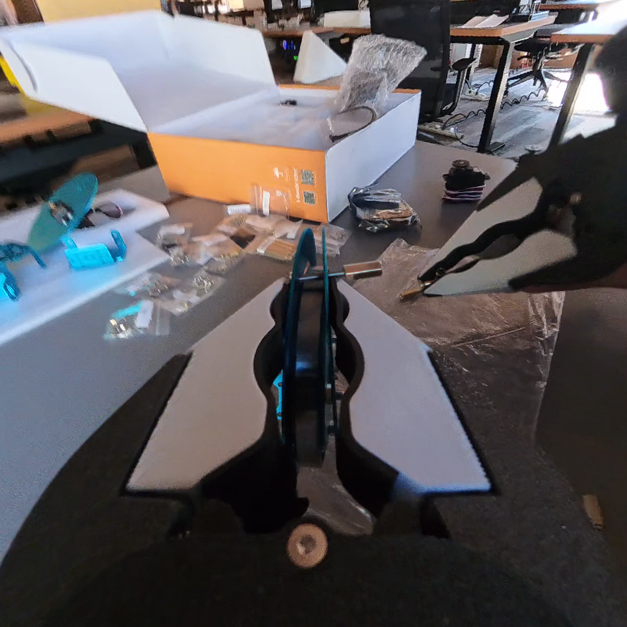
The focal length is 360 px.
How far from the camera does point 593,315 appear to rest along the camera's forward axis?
0.304 metres

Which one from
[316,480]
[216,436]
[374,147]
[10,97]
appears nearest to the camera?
[216,436]

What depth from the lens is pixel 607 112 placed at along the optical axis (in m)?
3.050

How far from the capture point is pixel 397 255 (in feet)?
1.268

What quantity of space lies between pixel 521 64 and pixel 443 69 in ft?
10.324

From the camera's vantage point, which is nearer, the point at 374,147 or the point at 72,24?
the point at 374,147

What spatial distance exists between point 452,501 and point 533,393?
0.761 ft

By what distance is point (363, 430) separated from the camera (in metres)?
0.073

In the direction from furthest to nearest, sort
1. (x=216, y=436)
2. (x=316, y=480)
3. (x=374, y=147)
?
1. (x=374, y=147)
2. (x=316, y=480)
3. (x=216, y=436)

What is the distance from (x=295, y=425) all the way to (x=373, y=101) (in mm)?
564

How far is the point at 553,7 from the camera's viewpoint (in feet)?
9.793

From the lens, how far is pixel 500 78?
2271 millimetres

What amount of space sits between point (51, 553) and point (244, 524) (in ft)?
0.535

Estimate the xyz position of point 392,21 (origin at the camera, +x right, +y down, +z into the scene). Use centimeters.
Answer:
(42.2, -155.5, 191.5)

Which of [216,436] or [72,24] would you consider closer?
[216,436]

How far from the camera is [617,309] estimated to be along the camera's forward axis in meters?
0.309

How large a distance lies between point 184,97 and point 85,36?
234 millimetres

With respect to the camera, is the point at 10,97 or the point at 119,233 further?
the point at 10,97

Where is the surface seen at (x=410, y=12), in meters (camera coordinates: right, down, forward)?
(0.498, -1.539, 1.838)

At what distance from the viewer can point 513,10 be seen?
2145mm

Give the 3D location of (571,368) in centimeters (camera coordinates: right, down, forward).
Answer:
(19.2, 4.1, 26.6)

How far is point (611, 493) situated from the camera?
202mm

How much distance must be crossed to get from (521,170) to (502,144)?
3.007 meters
